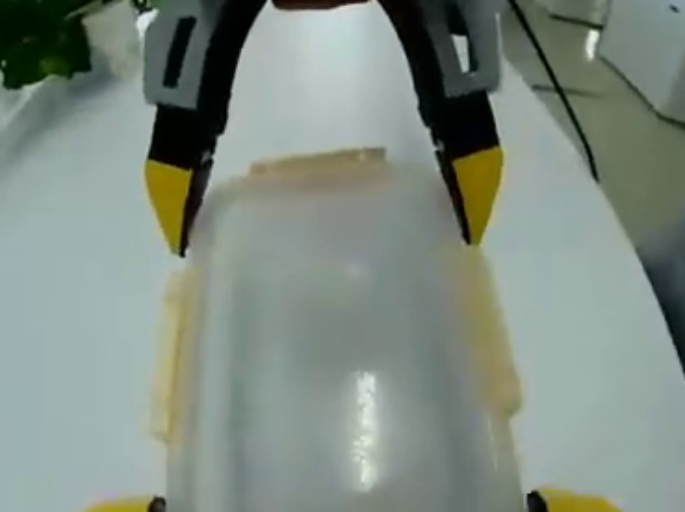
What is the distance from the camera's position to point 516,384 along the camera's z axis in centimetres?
17.3

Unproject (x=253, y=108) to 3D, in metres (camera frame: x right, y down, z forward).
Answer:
(-0.082, -0.140, 0.345)

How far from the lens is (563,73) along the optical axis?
1.973 meters

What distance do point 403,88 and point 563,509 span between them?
352mm

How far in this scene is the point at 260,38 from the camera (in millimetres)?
463

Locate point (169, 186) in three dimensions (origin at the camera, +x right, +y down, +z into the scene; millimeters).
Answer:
(-68, -29, 144)

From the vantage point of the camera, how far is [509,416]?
0.163 m

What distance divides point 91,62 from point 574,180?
604 millimetres

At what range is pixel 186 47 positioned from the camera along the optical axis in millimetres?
121

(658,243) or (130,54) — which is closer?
(658,243)

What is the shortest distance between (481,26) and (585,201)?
0.632 feet

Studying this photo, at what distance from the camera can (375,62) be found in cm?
38.6

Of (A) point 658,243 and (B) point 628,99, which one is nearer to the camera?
(A) point 658,243

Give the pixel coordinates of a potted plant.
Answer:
(41, 10)

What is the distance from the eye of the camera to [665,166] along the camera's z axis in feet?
4.882

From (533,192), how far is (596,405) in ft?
0.504

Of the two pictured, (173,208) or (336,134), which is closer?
(173,208)

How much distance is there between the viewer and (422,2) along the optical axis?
0.110 meters
